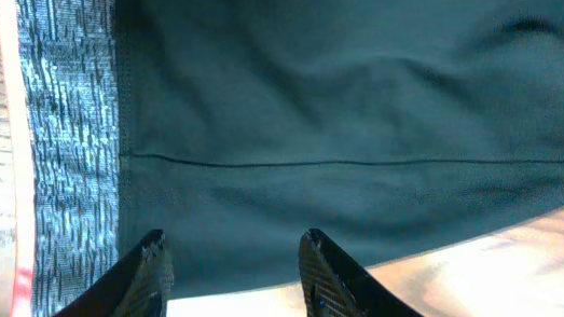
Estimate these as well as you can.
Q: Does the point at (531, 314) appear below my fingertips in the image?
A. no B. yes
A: B. yes
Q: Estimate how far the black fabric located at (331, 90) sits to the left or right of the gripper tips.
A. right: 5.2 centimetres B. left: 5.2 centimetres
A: A. right: 5.2 centimetres
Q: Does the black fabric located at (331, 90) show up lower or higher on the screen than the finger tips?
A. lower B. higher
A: B. higher
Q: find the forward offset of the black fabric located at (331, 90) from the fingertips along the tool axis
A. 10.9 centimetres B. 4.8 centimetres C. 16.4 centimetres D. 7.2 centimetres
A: A. 10.9 centimetres
